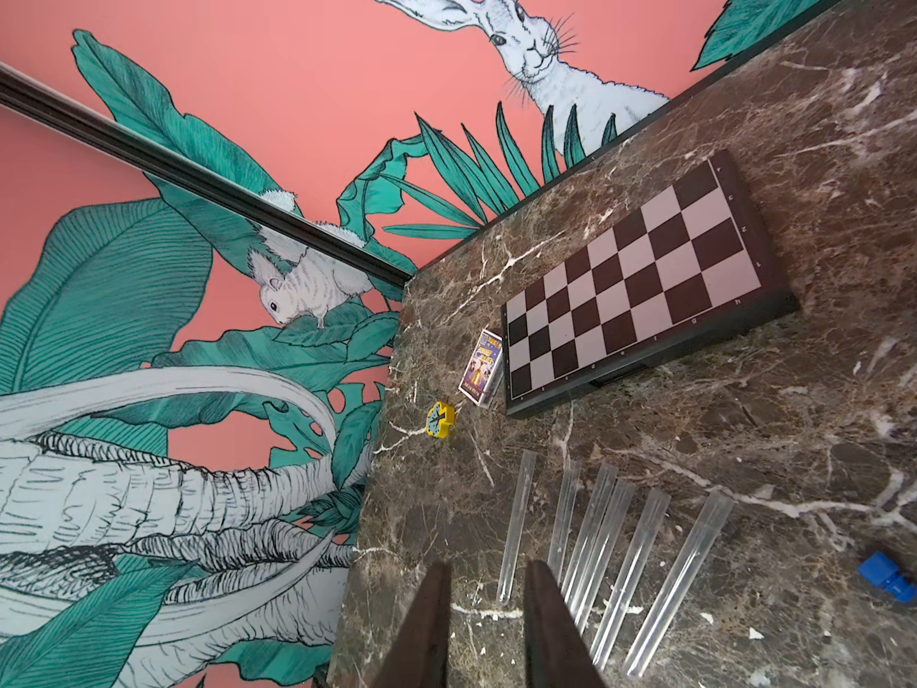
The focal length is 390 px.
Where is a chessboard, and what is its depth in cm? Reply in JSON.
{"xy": [676, 278], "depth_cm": 32.8}
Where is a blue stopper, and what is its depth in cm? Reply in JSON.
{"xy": [879, 569], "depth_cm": 20.8}
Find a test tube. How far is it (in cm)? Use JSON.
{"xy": [527, 453], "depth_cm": 43.3}
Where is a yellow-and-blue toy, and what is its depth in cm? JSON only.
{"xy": [442, 415], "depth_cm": 57.5}
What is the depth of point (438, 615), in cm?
7.3
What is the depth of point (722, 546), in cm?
27.6
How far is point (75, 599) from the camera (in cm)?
51.4
